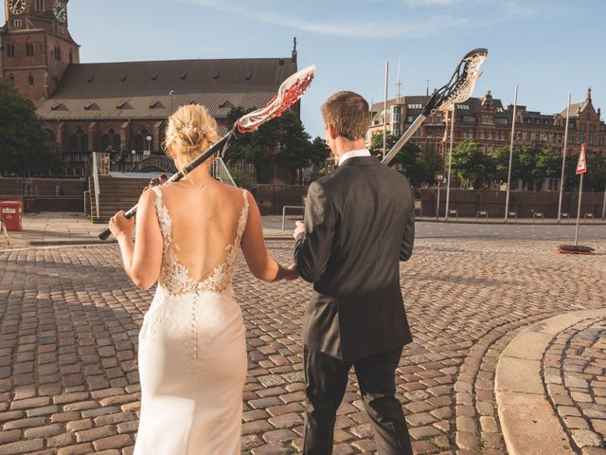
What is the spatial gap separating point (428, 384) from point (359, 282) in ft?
7.67

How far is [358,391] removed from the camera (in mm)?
4082

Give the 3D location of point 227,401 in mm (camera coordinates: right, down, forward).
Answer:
(-346, 799, 2293)

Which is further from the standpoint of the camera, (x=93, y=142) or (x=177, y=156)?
(x=93, y=142)

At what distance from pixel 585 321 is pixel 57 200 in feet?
113

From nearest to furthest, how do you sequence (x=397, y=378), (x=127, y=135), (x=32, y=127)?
(x=397, y=378)
(x=32, y=127)
(x=127, y=135)

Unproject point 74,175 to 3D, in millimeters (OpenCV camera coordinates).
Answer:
(-28542, -6441, 62219)

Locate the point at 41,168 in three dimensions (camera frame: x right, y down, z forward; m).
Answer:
(-26.29, -5.94, 50.06)

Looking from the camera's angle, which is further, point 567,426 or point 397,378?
point 397,378

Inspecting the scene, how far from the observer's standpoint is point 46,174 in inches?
2199

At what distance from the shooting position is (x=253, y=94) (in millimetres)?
65625

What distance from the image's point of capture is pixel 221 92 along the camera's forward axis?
2625 inches

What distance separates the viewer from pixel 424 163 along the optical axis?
6775cm

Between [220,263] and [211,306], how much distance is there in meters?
0.20

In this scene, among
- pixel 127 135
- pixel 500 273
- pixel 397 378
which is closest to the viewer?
pixel 397 378

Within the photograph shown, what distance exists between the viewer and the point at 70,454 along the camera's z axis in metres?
3.04

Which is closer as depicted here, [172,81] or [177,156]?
[177,156]

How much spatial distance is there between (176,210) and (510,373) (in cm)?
349

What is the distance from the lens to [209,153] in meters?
2.16

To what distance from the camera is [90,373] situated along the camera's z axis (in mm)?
4324

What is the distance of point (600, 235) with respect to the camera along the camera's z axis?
2444 cm

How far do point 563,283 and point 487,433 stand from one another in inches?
276

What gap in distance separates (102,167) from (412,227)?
29384 mm
